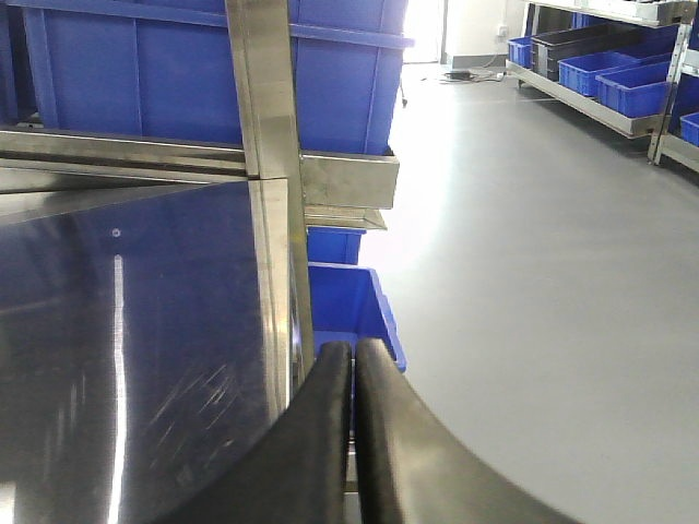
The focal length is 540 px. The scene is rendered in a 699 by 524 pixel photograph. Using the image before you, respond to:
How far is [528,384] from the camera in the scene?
145.5cm

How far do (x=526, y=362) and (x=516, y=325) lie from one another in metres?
0.175

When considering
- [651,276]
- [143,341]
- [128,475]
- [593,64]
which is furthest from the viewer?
[593,64]

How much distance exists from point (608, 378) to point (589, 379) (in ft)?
0.177

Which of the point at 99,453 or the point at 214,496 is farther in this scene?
the point at 99,453

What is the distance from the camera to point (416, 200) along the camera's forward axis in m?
2.576

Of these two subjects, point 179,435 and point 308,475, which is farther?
point 179,435

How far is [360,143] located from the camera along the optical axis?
75.7 cm

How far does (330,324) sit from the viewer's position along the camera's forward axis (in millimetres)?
1324

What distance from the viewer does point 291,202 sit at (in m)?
0.658

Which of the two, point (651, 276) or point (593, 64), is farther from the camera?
point (593, 64)

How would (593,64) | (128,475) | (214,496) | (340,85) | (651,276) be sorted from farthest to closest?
(593,64) → (651,276) → (340,85) → (128,475) → (214,496)

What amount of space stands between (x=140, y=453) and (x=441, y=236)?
2.008 metres

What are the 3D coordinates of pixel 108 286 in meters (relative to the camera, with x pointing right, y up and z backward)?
(-0.193, -0.034, -0.439)

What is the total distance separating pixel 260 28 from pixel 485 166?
2.537 meters

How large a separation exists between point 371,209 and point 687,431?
3.469 ft

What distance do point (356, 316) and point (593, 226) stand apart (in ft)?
4.690

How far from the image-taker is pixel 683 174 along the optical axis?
2783 millimetres

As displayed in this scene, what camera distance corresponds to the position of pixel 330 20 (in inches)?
26.48

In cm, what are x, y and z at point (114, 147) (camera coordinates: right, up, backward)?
(-28.7, 11.9, -66.6)

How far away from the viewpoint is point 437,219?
7.806ft

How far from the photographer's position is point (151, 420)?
1.019 ft

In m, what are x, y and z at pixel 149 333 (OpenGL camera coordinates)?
(-0.141, -0.063, -0.383)
